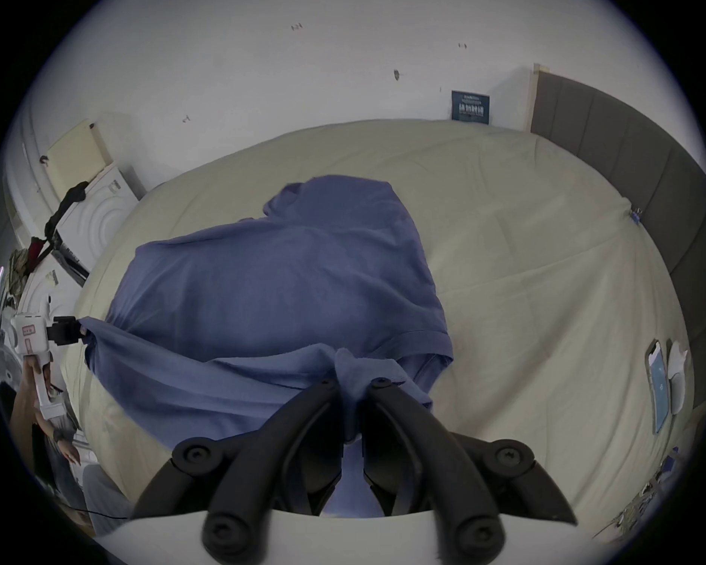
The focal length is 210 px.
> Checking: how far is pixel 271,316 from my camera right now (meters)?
0.198 meters
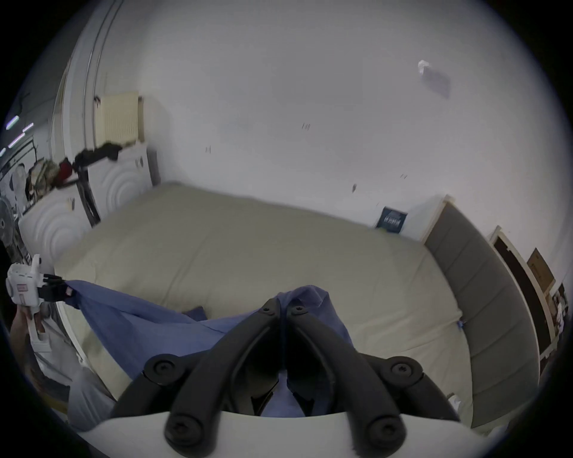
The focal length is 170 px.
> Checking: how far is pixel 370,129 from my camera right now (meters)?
0.723 meters
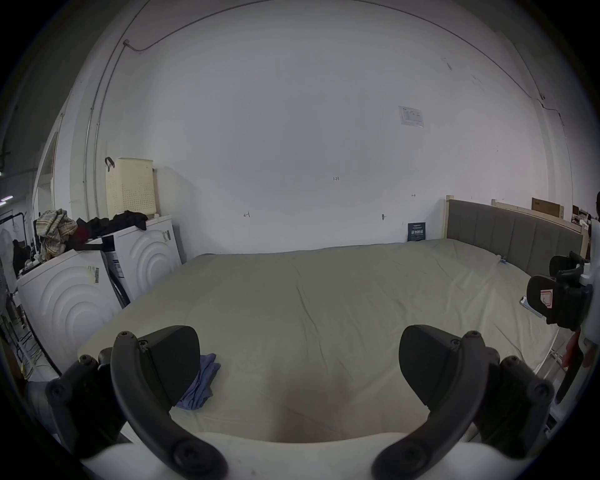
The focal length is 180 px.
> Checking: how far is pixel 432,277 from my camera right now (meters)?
0.630 meters
